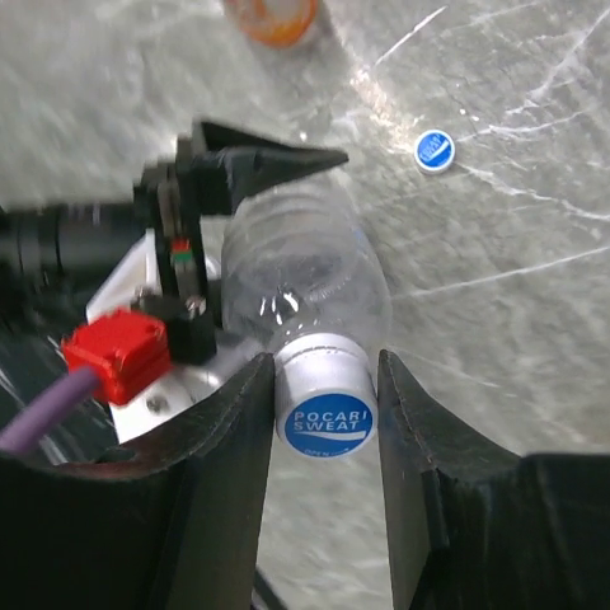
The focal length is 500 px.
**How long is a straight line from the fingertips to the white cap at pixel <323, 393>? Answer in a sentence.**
The straight-line distance between the gripper tips and the white cap at pixel <323, 393> is 2.0 cm.

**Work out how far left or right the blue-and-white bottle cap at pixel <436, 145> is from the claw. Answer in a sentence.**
The lateral offset of the blue-and-white bottle cap at pixel <436, 145> from the gripper fingertips is 7.1 cm right.

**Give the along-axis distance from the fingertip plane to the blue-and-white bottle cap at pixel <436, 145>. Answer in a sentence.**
Looking down the gripper's axis, the fingertips are behind the blue-and-white bottle cap at pixel <436, 145> by 23.8 cm.

